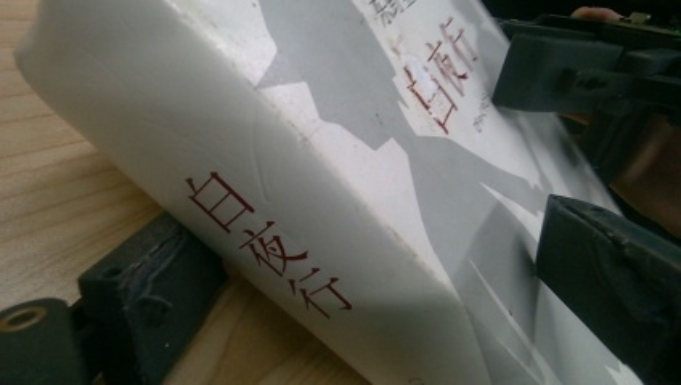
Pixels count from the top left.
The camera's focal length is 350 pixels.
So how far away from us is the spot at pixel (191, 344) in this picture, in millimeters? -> 83mm
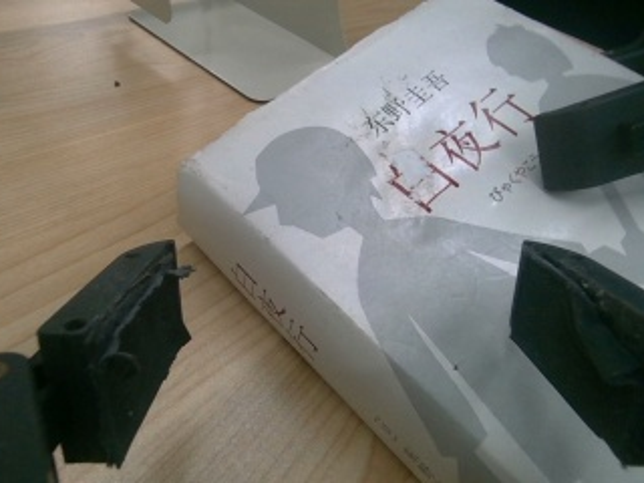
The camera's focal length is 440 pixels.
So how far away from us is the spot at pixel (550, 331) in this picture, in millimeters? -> 83mm
